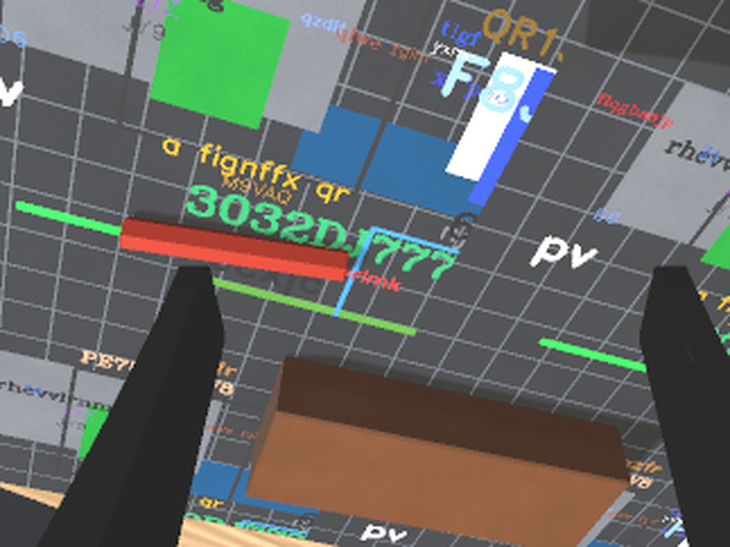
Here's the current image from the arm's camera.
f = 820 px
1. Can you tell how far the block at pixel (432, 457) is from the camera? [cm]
27.3 centimeters
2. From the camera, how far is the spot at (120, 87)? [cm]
21.0 centimeters
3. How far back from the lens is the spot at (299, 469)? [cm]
27.9 centimeters
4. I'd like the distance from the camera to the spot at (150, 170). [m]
0.228 meters
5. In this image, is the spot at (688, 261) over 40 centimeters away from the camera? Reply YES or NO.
NO
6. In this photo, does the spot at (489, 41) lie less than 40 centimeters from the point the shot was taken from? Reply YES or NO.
YES
